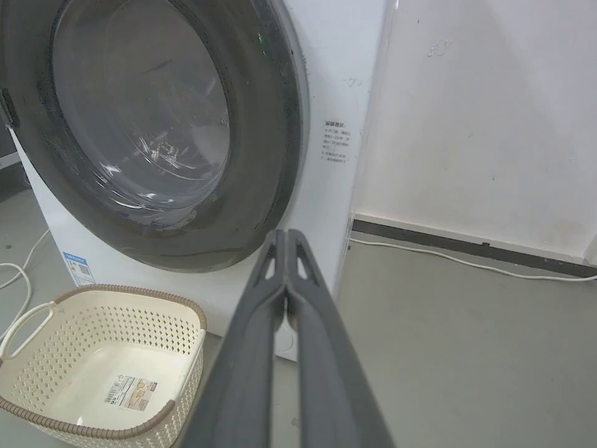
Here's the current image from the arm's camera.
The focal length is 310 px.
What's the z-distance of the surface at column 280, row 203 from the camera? I'd estimate 35.3 centimetres.
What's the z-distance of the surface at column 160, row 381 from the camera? I'd estimate 56.5 centimetres.
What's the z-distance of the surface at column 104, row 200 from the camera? I'd estimate 47.8 centimetres.
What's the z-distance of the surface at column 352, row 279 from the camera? I'd estimate 85.4 centimetres.
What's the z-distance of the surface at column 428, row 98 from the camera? I'd estimate 77.5 centimetres.
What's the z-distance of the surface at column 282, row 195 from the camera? I'd estimate 34.6 centimetres.
